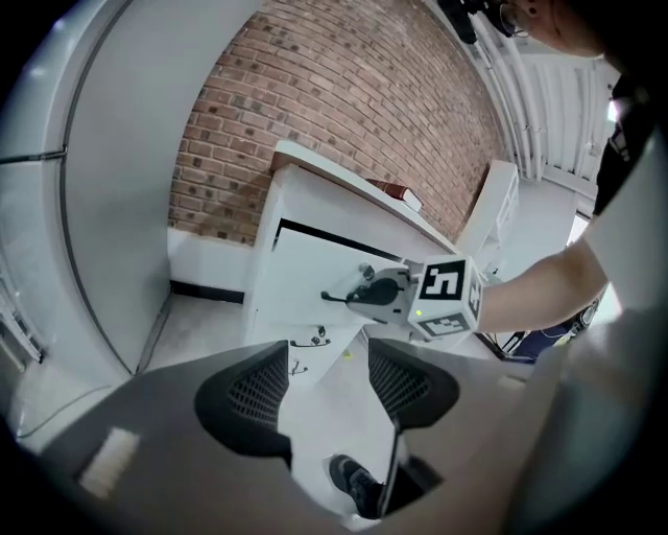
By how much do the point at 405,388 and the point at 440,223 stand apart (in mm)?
1573

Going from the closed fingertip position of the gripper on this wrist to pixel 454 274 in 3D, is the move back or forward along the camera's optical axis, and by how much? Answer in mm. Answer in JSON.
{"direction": "forward", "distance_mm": 45}

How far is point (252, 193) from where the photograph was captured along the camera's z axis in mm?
633

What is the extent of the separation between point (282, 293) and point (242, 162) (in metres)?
0.631

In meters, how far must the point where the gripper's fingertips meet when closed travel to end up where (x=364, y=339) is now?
1.011

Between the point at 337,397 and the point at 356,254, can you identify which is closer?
the point at 356,254

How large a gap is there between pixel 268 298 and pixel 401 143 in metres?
1.051

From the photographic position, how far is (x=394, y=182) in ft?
2.843

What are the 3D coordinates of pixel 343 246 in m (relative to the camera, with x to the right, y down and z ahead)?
(0.022, -0.037, 0.288)

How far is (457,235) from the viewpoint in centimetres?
145.6

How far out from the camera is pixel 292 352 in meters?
0.401

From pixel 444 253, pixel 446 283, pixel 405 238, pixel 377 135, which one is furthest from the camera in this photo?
pixel 377 135

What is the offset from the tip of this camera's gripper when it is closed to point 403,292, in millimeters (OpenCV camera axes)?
(103, -13, 119)

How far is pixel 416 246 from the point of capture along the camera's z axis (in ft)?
1.260

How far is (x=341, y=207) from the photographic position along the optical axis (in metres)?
0.255

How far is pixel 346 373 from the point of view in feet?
2.416

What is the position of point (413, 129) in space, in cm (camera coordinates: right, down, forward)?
(50.0, -83.7, 71.5)

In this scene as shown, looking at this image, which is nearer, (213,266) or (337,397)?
(337,397)

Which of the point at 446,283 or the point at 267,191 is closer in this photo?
the point at 446,283

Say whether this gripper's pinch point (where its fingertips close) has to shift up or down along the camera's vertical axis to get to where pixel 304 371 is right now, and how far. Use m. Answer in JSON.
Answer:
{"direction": "down", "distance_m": 0.328}

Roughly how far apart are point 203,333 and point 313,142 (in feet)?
3.349

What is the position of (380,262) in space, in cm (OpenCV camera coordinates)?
(10.8, -0.7, 34.2)

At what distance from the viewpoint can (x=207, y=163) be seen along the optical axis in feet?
1.606

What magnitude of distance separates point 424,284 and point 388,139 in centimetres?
92.3

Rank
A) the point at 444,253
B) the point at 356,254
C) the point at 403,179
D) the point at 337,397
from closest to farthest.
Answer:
the point at 356,254 → the point at 444,253 → the point at 337,397 → the point at 403,179

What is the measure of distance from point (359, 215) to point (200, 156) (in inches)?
28.61

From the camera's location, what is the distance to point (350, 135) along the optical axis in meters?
0.643
